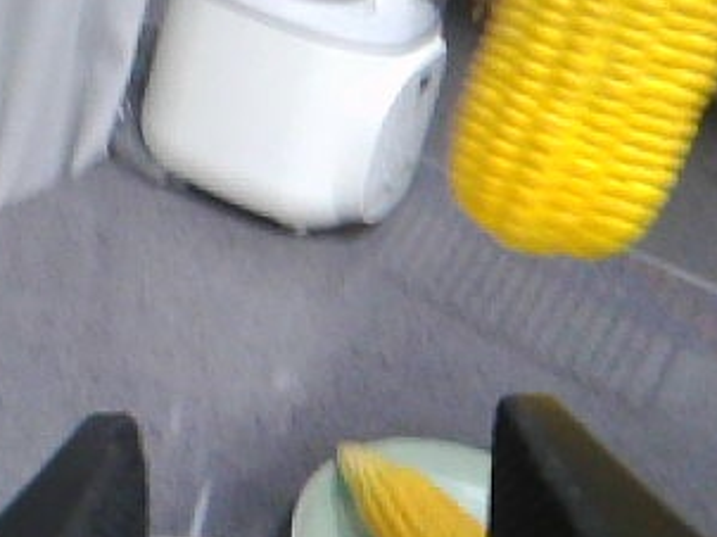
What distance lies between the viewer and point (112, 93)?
89.5cm

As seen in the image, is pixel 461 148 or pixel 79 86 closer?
pixel 461 148

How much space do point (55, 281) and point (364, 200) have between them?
248 millimetres

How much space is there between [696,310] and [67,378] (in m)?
0.548

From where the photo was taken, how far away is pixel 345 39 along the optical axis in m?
0.836

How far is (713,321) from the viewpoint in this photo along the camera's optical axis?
992mm

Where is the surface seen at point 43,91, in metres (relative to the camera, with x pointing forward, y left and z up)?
(0.822, 0.225, 0.126)

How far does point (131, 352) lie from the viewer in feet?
2.418

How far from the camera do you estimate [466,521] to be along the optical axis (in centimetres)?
61.1

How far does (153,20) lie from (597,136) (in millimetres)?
692

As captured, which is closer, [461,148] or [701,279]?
[461,148]

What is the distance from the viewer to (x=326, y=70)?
0.839m

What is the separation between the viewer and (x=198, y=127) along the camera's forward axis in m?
0.885

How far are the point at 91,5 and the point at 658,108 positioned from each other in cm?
66.0

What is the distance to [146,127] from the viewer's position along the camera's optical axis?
911 millimetres

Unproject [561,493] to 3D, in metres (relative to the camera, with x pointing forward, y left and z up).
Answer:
(0.097, -0.016, -0.018)

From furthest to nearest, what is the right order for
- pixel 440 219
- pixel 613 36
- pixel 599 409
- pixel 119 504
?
pixel 440 219
pixel 599 409
pixel 613 36
pixel 119 504
